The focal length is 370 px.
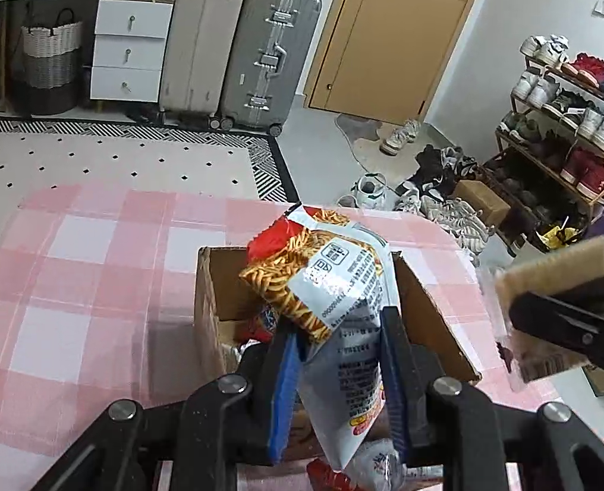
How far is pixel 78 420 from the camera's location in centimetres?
30.7

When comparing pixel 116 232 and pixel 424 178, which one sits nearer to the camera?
pixel 116 232

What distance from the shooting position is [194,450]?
0.204 ft

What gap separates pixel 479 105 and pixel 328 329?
3.20 metres

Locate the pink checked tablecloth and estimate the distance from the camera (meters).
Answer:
[72,277], 0.441 meters

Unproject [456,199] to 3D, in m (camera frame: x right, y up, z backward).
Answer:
(0.923, 0.275, -2.069)

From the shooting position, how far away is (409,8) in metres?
2.42

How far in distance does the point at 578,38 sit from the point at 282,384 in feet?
9.59

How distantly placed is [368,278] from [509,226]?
230.7 cm

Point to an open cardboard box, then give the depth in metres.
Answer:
(424, 317), 0.395 metres

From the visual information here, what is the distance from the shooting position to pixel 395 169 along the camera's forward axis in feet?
7.93

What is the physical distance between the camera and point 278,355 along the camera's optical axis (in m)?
0.10

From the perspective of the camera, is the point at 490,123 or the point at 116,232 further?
the point at 490,123

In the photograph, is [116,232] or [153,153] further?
[153,153]

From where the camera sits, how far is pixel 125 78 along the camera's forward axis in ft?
6.01

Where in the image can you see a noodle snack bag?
(326, 288)

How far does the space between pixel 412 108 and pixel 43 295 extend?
3287mm

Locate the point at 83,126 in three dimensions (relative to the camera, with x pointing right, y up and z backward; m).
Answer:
(-1.268, 0.659, -1.769)

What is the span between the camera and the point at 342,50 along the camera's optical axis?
2597 mm

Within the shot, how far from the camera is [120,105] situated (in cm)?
206.9
